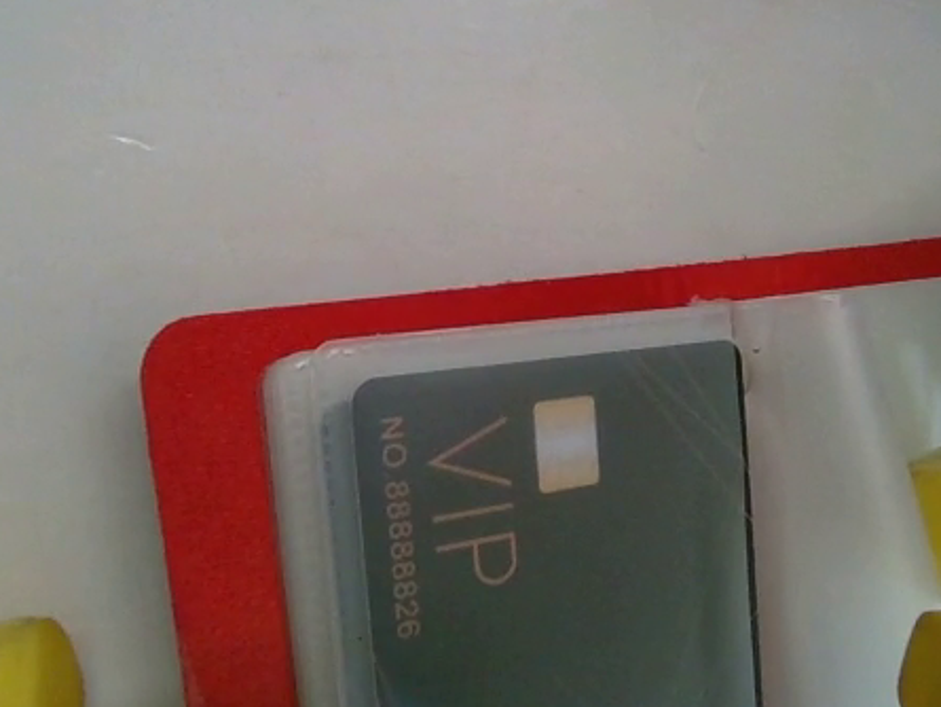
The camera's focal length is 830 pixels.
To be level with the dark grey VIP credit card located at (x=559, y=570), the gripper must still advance 0.010 m.
